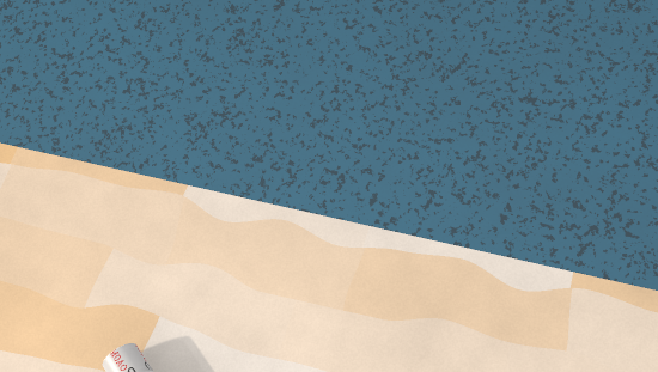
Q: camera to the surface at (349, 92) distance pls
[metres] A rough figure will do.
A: The camera is 0.37 m from the surface at (349, 92).
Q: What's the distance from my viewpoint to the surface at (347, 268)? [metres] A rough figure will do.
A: I'd say 0.34 m.
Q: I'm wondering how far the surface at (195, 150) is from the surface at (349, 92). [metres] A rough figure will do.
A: My estimate is 0.07 m.
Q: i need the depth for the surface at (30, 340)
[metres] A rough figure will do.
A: The surface at (30, 340) sits about 0.34 m away.
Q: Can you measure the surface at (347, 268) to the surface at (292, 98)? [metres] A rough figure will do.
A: About 0.08 m, straight-line.
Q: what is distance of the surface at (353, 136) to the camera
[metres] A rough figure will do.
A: I'd estimate 0.36 m.
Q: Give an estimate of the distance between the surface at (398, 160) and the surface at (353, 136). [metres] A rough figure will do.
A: Approximately 0.02 m.
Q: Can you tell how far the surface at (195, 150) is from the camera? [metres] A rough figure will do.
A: I'd estimate 0.37 m.
